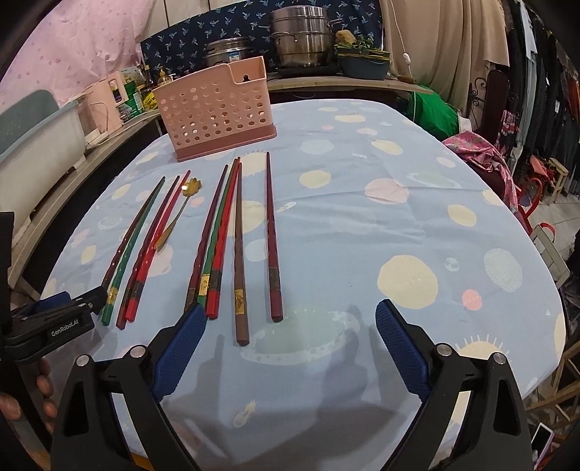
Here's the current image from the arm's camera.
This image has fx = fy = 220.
I'm checking: the table at pixel column 398, row 202 further than 30 cm from the camera?
no
Checking: how far is point column 140, row 254 from my camera right now? A rough figure will do.
~19 cm
Give me the range from the camera to point column 284, row 199. A rough figure will do.
~22 cm
